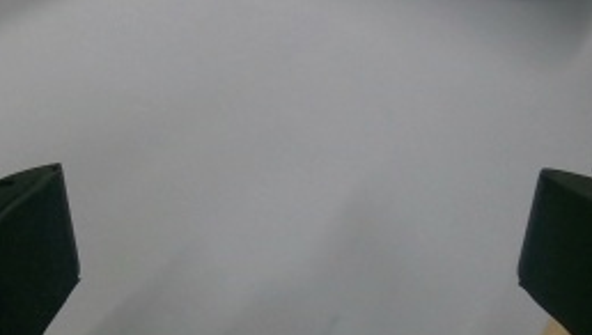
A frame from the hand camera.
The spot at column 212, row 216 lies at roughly 14 centimeters from the camera.
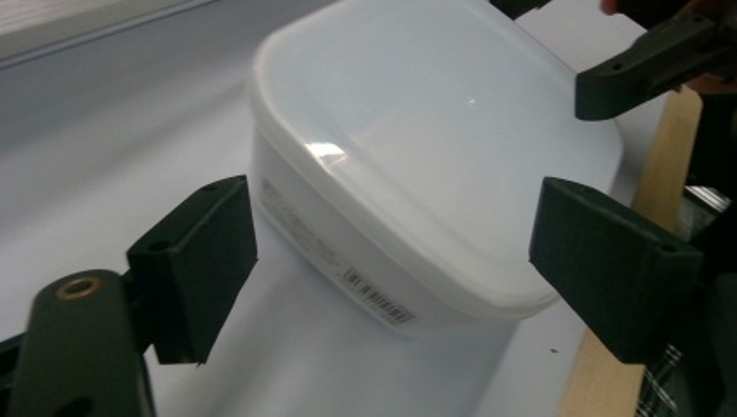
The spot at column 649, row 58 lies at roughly 14 centimeters from the camera.
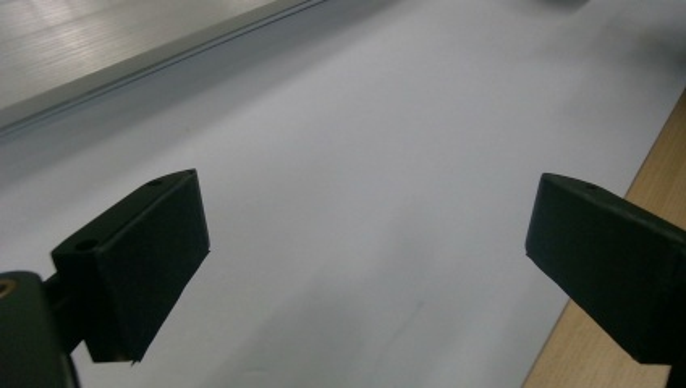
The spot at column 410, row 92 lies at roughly 23 centimeters from the camera.
